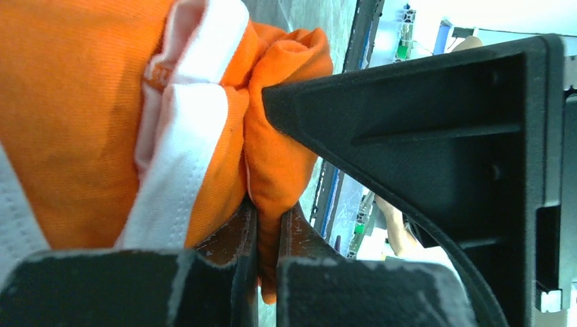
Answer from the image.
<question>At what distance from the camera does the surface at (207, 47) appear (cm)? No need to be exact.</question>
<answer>7 centimetres</answer>
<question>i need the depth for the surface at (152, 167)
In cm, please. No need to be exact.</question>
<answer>7 centimetres</answer>
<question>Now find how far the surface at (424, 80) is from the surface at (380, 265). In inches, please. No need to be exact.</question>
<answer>3 inches</answer>
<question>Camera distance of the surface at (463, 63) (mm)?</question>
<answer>83 millimetres</answer>
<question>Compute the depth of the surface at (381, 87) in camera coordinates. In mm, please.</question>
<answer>95 millimetres</answer>
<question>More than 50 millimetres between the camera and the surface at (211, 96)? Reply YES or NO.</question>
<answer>YES</answer>
